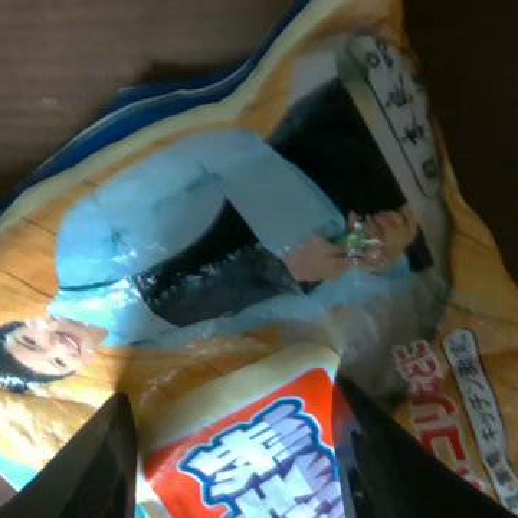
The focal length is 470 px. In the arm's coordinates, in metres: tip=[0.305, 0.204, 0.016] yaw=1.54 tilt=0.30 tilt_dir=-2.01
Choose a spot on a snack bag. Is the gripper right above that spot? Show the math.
Snack bag: pixel (241, 249)
Where the gripper would land: (220, 428)
Offset right in the picture ≈ 0.004 m
Offset up in the picture ≈ 0.038 m
Picture right, in the arm's axes = (cos(yaw), sin(yaw)) = (cos(1.54), sin(1.54)) = (0.031, 1.000)
Picture up, in the arm's axes = (-sin(yaw), cos(yaw)) = (-1.000, 0.031)
Move = offset right × picture right + offset up × picture up = 0.004 × (0.031, 1.000) + 0.038 × (-1.000, 0.031) = (-0.038, 0.005) m
Target = tip + move = (0.305, 0.204) + (-0.038, 0.005) = (0.267, 0.209) m
Distance to move = √((-0.038)² + 0.005²) = 0.038 m
Lined up (within 0.02 m)? 0.038 ≥ 0.02, so no
